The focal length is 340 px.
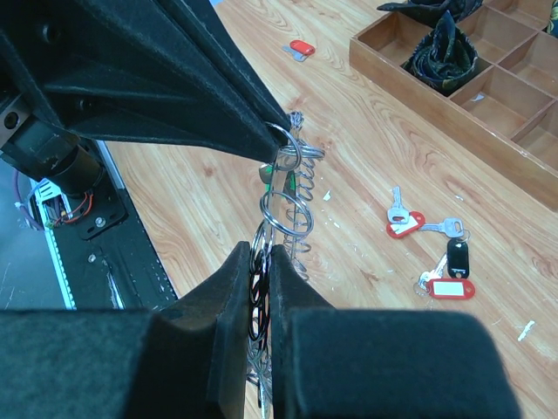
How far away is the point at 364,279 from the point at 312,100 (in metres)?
0.281

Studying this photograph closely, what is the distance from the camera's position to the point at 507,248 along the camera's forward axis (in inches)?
14.78

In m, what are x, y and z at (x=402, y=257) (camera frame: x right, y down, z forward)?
(0.145, 0.057, 0.390)

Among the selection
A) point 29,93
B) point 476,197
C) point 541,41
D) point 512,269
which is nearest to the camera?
point 29,93

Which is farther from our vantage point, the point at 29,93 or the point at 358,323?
the point at 29,93

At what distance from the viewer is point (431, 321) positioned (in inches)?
1.30

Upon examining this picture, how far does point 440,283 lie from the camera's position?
0.367m

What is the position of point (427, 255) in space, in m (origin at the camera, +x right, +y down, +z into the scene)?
(0.173, 0.055, 0.386)

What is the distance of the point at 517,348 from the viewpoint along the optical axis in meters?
0.332

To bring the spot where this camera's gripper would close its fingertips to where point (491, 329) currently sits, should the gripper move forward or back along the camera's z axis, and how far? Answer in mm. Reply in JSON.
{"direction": "forward", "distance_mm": 194}

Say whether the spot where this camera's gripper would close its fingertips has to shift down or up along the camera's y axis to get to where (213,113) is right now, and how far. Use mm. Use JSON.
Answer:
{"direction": "up", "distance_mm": 52}

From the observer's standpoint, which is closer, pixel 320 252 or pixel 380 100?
pixel 320 252

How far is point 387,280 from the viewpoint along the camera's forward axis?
38.1 centimetres

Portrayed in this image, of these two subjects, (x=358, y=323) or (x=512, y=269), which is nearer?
(x=358, y=323)

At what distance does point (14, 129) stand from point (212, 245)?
330 mm

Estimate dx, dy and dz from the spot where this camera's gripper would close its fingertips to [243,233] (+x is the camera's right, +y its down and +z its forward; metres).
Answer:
(-0.036, 0.014, 0.288)

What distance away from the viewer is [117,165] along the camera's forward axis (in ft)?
1.717

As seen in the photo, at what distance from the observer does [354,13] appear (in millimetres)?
589

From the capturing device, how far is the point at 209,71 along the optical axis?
0.103 m

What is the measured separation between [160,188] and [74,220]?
130mm

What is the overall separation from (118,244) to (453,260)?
0.420 m

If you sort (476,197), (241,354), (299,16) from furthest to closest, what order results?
(299,16) > (476,197) > (241,354)

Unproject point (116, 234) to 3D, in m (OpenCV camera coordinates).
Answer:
(-0.220, 0.037, 0.465)

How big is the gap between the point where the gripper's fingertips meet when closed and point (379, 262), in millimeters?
277

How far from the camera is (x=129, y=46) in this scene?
99 mm

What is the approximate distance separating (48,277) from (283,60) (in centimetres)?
47.9

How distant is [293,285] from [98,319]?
0.067 m
